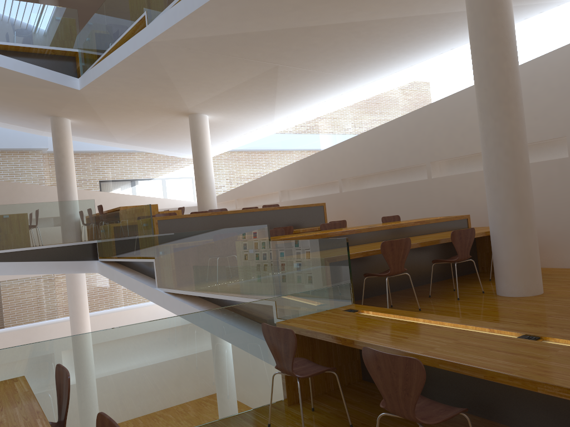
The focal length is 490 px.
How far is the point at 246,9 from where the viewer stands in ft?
18.6

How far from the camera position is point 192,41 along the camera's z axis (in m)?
6.69

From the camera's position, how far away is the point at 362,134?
9.09 metres

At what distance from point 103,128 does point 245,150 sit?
356 cm

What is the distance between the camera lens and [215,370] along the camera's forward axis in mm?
3449

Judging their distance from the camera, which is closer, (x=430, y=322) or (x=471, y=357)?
(x=471, y=357)

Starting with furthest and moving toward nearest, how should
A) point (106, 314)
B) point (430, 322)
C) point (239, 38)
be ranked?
point (106, 314)
point (239, 38)
point (430, 322)

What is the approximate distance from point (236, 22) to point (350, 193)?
4.36 meters

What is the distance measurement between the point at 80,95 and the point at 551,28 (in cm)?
805

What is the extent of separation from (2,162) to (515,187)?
12.2 metres

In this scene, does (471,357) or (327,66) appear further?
(327,66)

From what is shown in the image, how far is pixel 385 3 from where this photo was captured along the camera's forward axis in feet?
18.7

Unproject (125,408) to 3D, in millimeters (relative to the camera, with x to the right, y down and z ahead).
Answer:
(-1016, 1246, 3144)

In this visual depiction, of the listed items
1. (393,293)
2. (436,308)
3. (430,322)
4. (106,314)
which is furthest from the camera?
(106,314)

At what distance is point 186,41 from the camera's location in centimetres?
667

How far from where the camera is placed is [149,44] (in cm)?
672

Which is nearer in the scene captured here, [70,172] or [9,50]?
[9,50]

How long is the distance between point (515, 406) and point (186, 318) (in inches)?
83.3

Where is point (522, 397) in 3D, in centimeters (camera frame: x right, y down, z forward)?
(136, 106, 283)

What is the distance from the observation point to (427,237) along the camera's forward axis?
18.7 ft

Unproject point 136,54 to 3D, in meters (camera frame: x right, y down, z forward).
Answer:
(-2.16, -2.30, 7.15)

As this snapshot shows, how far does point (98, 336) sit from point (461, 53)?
21.4 feet

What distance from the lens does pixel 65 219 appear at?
8.89 meters
